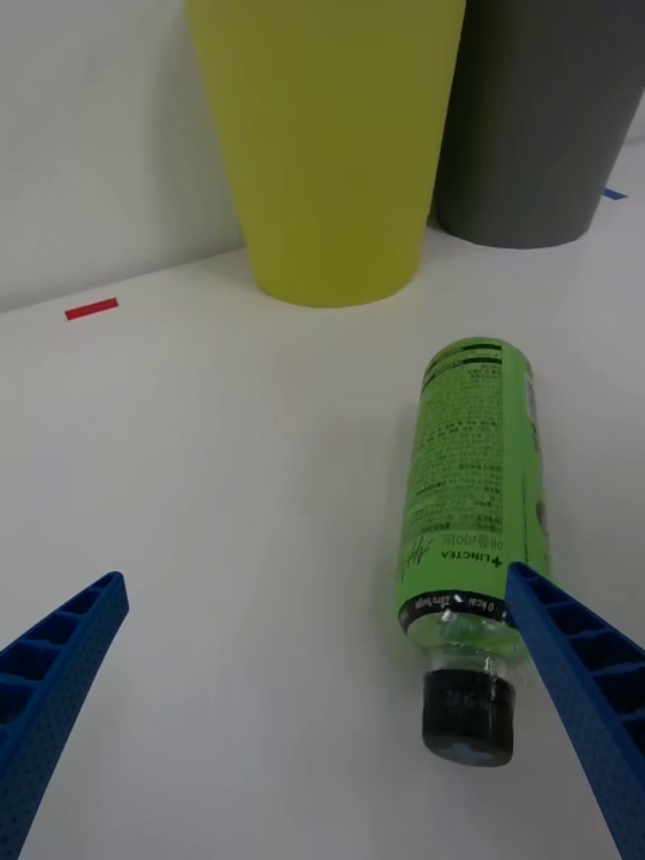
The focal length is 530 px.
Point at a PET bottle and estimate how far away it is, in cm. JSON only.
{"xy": [475, 496], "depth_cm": 21.6}
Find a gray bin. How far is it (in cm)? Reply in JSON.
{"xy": [536, 121], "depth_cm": 43.0}
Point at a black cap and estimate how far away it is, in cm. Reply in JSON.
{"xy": [469, 708], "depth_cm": 17.5}
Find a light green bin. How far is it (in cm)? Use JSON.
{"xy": [331, 135], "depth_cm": 34.7}
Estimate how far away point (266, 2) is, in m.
0.29
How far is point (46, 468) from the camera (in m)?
0.33
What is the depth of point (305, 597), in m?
0.25
